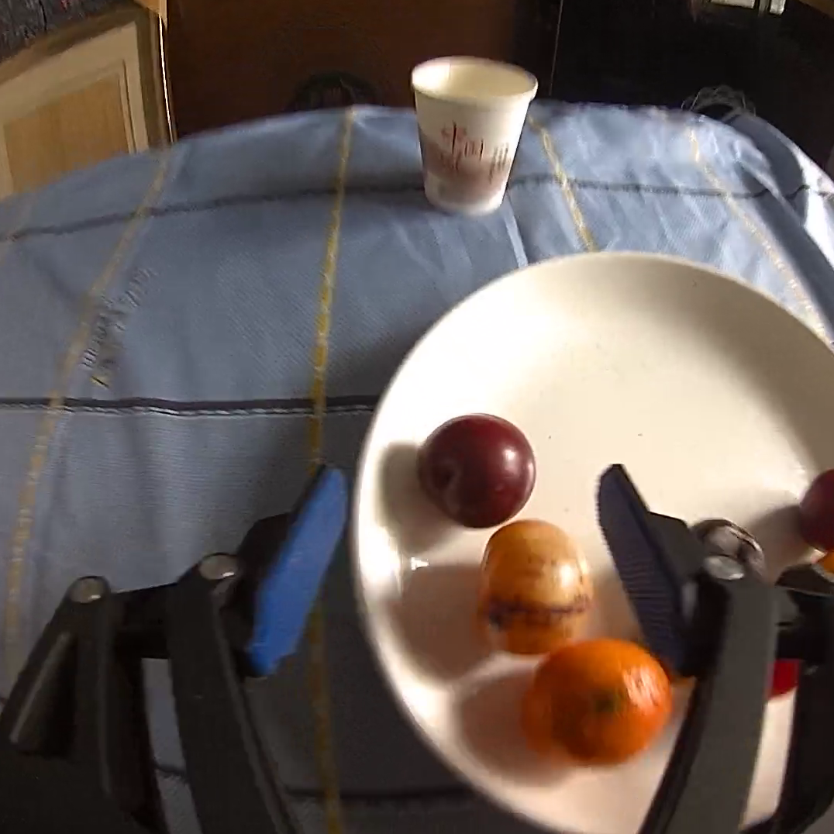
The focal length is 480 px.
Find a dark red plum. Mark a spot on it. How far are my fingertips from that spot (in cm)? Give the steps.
Where the fingertips would meet: at (469, 479), depth: about 13.1 cm
Dark red plum: at (477, 480), depth: about 14.6 cm
Ahead = object depth - fingertip depth = 14.6 - 13.1 = 1.5 cm
Right of the fingertips: about 0.2 cm
Down from the fingertips: about 0.5 cm
Straight-line distance = sqrt(ahead^2 + right^2 + down^2) = sqrt(1.5^2 + 0.2^2 + 0.5^2) = 1.6 cm
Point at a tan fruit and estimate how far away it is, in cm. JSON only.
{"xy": [535, 586], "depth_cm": 11.8}
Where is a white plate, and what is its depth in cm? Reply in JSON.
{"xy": [671, 340], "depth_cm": 22.8}
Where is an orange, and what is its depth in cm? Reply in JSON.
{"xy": [596, 697], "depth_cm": 10.1}
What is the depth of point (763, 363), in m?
0.220
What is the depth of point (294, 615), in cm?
7.8
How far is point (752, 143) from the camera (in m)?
0.416
